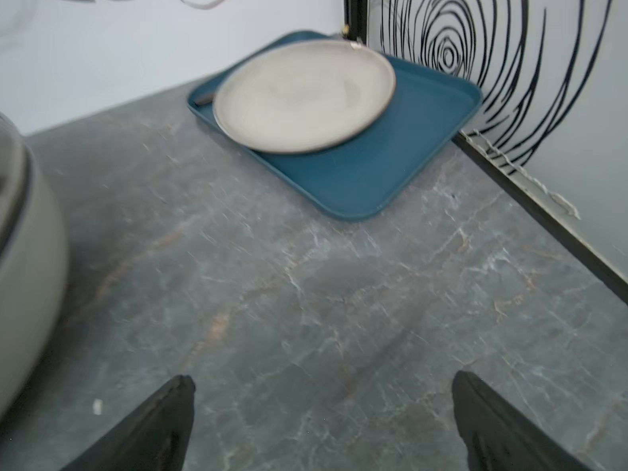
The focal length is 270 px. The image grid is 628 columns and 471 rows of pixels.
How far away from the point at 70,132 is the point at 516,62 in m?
0.532

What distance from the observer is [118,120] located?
37.4 centimetres

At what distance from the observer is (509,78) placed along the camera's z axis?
24.8 centimetres

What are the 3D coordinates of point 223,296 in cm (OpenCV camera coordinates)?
(-6.9, 4.4, 21.0)

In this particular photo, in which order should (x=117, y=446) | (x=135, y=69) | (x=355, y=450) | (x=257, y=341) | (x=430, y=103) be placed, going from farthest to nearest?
(x=135, y=69)
(x=430, y=103)
(x=257, y=341)
(x=355, y=450)
(x=117, y=446)

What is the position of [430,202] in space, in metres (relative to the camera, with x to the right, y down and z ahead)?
(0.101, -0.027, 0.227)

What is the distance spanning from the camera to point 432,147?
0.254 metres

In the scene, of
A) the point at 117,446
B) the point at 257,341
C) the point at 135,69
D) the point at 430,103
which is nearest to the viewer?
the point at 117,446

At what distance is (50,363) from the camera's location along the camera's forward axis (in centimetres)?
20.1

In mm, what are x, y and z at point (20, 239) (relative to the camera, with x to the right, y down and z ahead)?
(-156, 2, 149)

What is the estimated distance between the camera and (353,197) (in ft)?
0.777

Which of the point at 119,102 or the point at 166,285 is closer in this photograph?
the point at 166,285

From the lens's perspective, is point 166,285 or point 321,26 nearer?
point 166,285

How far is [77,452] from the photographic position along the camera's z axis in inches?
6.60

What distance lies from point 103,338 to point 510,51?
41.1cm

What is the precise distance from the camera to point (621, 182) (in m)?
0.193

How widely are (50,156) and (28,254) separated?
0.282 m

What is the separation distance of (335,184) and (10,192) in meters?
0.210

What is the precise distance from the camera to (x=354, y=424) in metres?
0.154

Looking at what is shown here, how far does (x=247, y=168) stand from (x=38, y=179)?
155 mm

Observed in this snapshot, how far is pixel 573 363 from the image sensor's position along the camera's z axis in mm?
152

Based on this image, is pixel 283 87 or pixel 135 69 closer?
pixel 283 87

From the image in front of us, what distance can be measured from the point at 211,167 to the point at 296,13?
30.1cm
